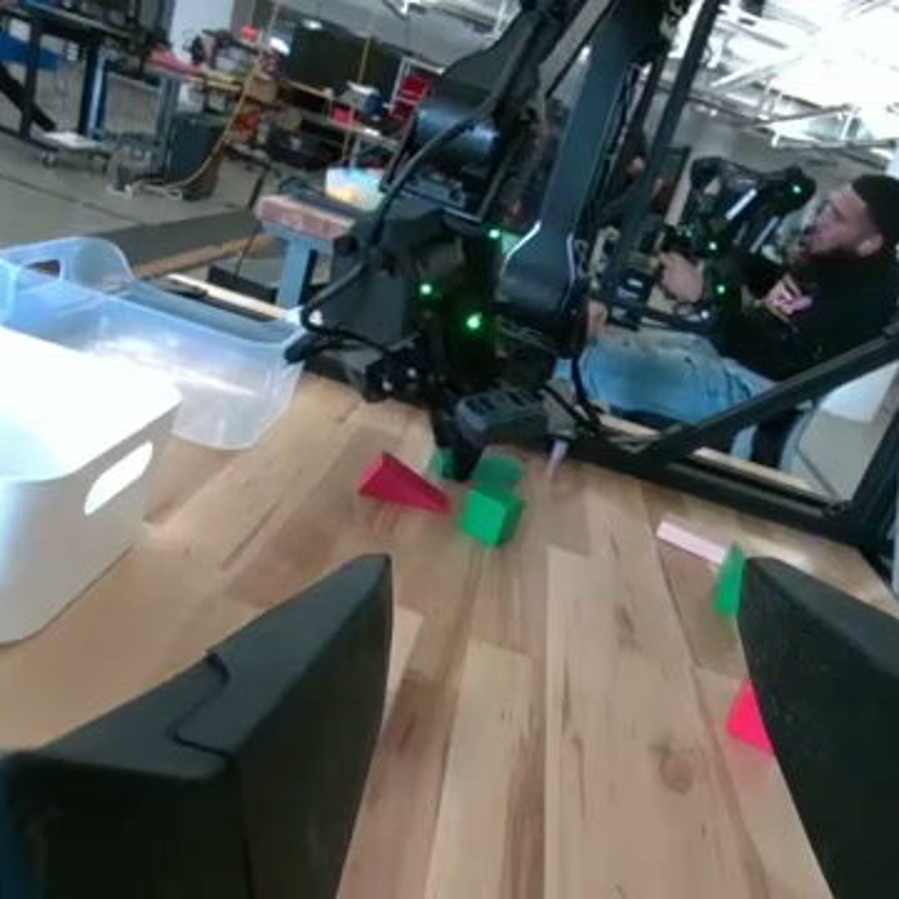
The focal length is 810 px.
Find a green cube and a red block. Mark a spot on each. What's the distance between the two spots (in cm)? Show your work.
Green cube: pixel (493, 508), depth: about 55.0 cm
Red block: pixel (393, 483), depth: about 56.5 cm
Gap in the image plane: about 7.2 cm
Depth gap = 56.5 - 55.0 = 1.5 cm
Straight-line distance = sqrt(gap in the image plane^2 + depth gap^2) = sqrt(7.2^2 + 1.5^2) = 7.4 cm
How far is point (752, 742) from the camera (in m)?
0.43
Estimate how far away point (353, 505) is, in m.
0.54
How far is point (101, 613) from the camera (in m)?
0.36
